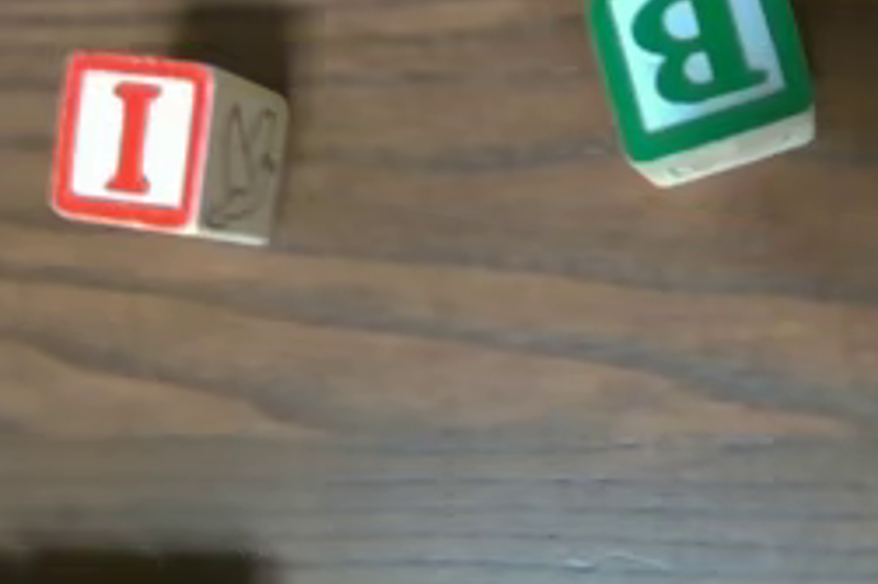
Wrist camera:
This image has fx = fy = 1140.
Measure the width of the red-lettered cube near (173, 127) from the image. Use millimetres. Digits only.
40

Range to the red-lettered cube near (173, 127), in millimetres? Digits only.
200

